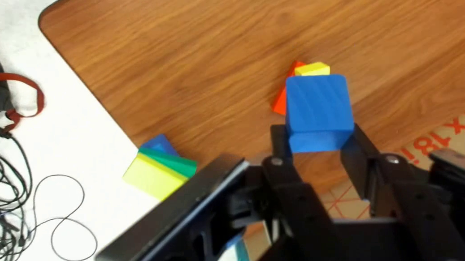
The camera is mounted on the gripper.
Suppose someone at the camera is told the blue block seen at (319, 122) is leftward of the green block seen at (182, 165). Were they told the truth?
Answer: no
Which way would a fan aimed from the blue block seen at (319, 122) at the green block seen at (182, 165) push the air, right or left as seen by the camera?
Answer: left
